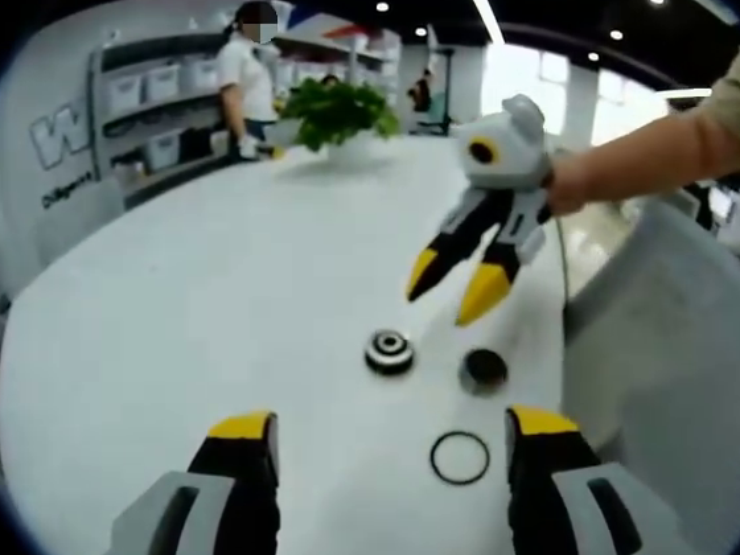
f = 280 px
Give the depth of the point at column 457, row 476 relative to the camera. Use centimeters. 15.5 centimeters
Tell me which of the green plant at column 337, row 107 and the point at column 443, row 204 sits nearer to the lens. the point at column 443, row 204
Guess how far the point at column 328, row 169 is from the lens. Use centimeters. 83.9 centimeters
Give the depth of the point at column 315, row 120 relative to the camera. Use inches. 28.4 inches
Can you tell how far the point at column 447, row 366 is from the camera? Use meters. 0.238 meters
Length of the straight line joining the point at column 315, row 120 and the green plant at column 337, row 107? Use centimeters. 8.0 centimeters
